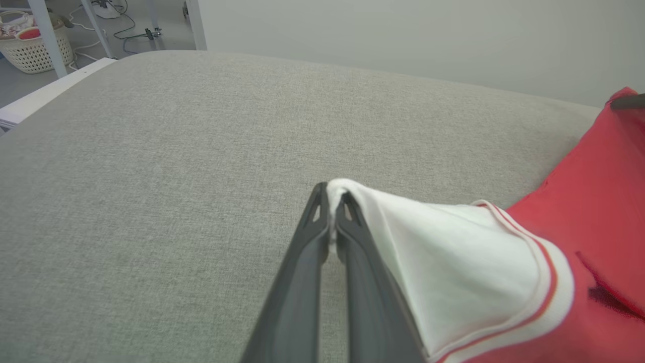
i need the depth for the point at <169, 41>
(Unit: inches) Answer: Around 50.1 inches
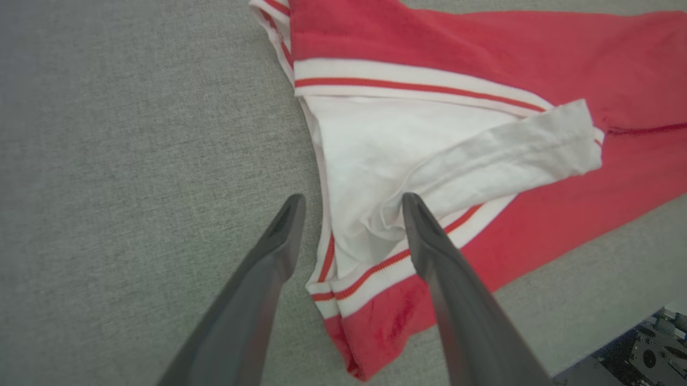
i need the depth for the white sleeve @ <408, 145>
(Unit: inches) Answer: Around 4.9 inches
